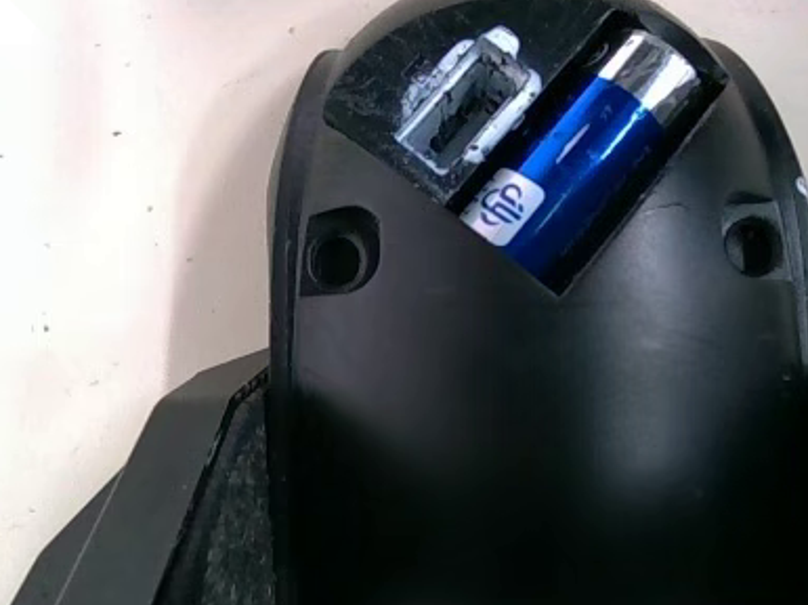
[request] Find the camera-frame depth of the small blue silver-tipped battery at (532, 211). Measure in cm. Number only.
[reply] 8.0
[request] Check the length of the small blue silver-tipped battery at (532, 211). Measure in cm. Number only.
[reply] 2.6
